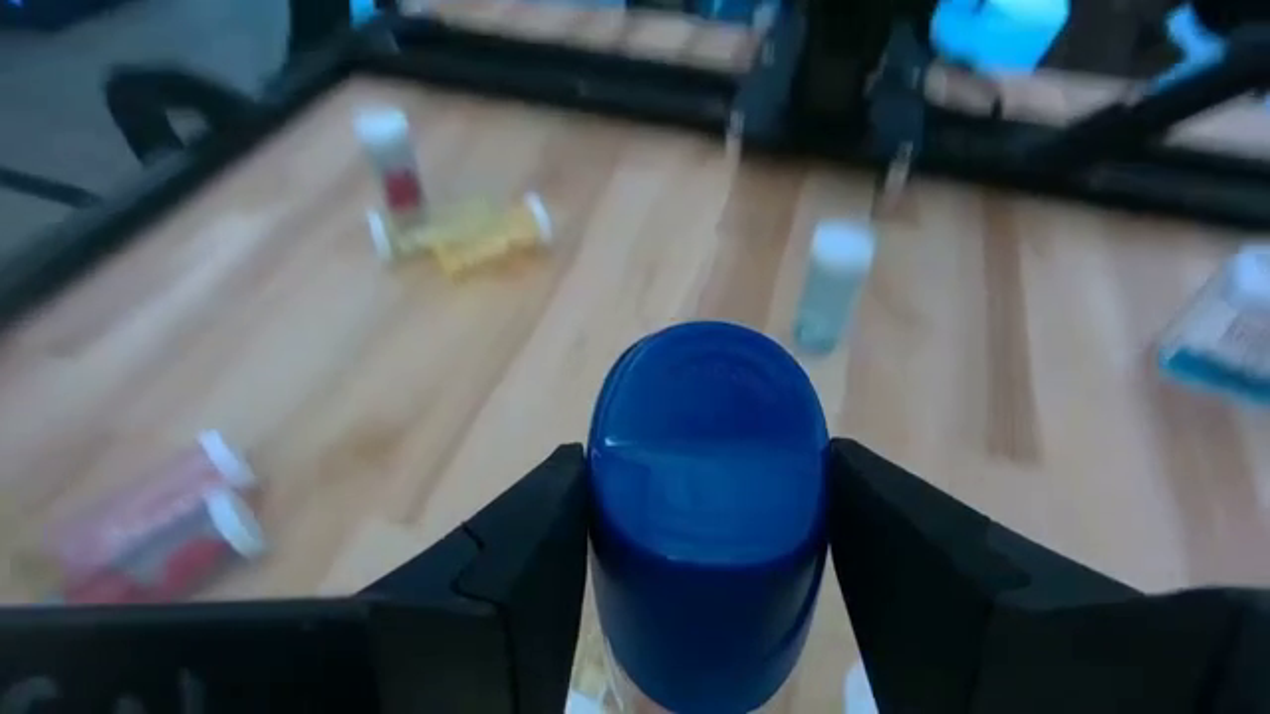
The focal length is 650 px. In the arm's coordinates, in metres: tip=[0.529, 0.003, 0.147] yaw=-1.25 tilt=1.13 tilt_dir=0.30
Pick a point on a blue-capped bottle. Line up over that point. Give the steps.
Blue-capped bottle: pixel (707, 476)
Going straight down, the gripper lands at: (701, 475)
Gap right in the image ≈ -0.001 m
Gap up in the image ≈ -0.008 m
Image right, in the arm's axes = (cos(yaw), sin(yaw)) = (cos(-1.25), sin(-1.25)) = (0.315, -0.949)
Image up, in the arm's axes = (-sin(yaw), cos(yaw)) = (0.949, 0.315)
Move = gap right × image right + gap up × image up = -0.001 × (0.315, -0.949) + (-0.008) × (0.949, 0.315) = (-0.008, -0.002) m
New position = tip + move = (0.529, 0.003) + (-0.008, -0.002) = (0.521, 0.001) m
Distance to move = √((-0.008)² + (-0.002)²) = 0.008 m
Lined up already (within 0.02 m)? 0.008 < 0.02, so yes
